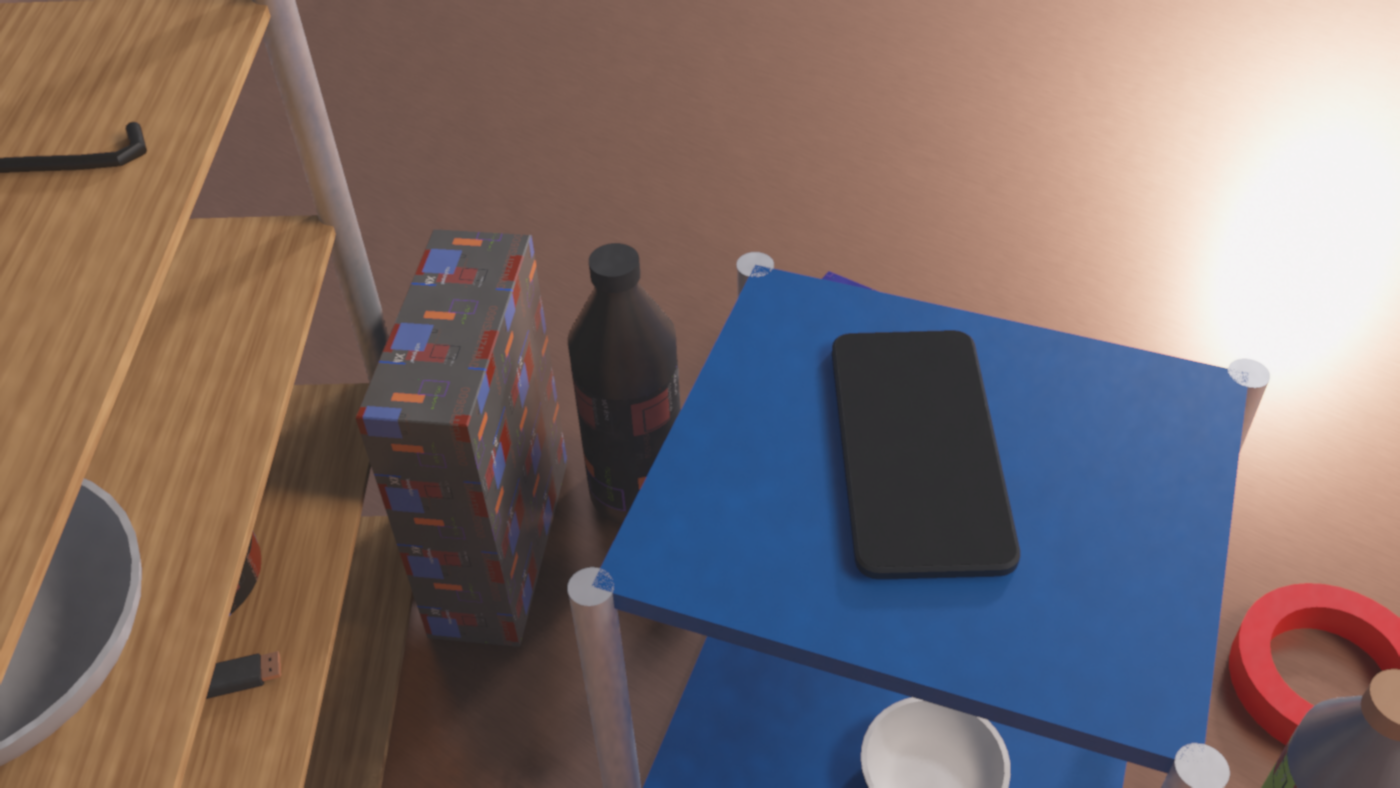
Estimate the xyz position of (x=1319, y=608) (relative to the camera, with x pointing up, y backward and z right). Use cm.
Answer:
(-13.3, -81.3, 38.3)

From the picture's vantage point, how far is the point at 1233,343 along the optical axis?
100.4 cm

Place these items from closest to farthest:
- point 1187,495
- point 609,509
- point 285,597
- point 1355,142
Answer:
point 1187,495, point 285,597, point 609,509, point 1355,142

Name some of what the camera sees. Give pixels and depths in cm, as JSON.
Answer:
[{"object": "bottle", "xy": [622, 379], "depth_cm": 79.7}, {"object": "phone", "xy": [921, 458], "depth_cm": 60.8}]

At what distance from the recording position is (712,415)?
642 mm

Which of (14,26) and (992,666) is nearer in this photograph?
(992,666)

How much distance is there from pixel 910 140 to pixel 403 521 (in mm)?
645

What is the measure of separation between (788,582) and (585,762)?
27.1cm

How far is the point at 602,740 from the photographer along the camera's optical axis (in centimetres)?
65.6

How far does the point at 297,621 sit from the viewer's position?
692 millimetres

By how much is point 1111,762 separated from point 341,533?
45.7cm

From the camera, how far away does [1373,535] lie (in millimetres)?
877

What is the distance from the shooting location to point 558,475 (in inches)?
36.03

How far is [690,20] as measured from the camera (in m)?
1.345

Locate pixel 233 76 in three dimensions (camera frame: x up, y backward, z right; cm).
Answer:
(13.8, -57.2, -20.3)

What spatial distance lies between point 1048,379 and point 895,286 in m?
0.416

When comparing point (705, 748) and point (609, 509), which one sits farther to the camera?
point (609, 509)

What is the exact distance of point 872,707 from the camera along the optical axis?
2.582ft
